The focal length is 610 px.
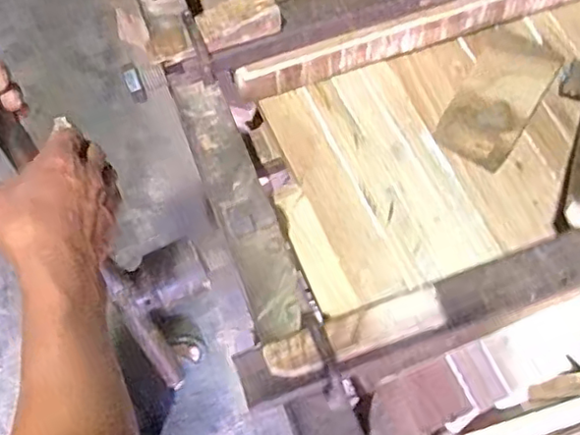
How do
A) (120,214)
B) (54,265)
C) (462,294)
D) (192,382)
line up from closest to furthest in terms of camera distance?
(54,265) < (462,294) < (192,382) < (120,214)

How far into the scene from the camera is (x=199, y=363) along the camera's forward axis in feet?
4.321

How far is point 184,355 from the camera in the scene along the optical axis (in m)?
1.331

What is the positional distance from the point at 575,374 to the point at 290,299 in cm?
82.5

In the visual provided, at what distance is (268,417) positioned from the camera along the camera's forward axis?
50.98 inches

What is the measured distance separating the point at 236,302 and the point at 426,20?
2.715 ft

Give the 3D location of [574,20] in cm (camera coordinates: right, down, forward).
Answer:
(36.9, -25.7, 79.7)

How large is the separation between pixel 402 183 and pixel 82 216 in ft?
1.260

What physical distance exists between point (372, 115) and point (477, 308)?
0.292 m

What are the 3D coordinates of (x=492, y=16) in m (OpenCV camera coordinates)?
(0.253, -0.253, 0.768)

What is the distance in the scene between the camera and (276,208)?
674mm

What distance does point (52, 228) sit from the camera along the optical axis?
41.1 cm

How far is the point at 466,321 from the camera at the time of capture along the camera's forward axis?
534 mm

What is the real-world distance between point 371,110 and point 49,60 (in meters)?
1.310

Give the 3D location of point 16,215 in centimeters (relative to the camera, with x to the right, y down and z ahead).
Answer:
(-18.3, -0.1, 40.7)

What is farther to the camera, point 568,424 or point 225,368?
point 225,368

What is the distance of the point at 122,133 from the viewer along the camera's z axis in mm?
1528

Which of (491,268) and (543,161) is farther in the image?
(543,161)

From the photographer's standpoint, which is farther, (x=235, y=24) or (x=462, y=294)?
(x=235, y=24)

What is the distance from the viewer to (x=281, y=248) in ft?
1.967

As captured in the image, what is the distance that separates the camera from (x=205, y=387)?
1.313 metres

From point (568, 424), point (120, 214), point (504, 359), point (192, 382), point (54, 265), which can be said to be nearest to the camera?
point (54, 265)

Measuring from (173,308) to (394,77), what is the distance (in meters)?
0.843
